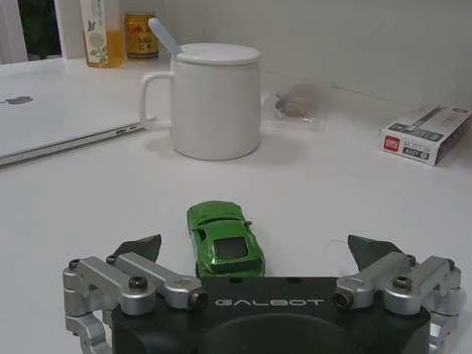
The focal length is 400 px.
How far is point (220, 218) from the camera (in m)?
0.26
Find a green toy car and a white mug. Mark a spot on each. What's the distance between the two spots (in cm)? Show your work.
Green toy car: at (223, 236), depth ≈ 22.8 cm
White mug: at (212, 102), depth ≈ 35.3 cm
Difference across the image ≈ 9.5 cm
Depth difference = 35.3 - 22.8 = 12.5 cm
Straight-line distance = sqrt(difference across the image^2 + depth difference^2) = sqrt(9.5^2 + 12.5^2) = 15.7 cm
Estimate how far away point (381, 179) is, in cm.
35.1
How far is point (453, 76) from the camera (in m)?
0.51
